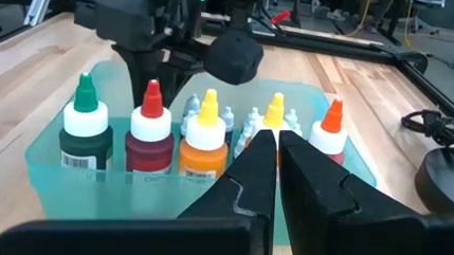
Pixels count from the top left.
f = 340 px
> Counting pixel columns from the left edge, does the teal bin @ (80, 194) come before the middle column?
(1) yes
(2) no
1
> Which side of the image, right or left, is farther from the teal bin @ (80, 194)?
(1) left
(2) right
2
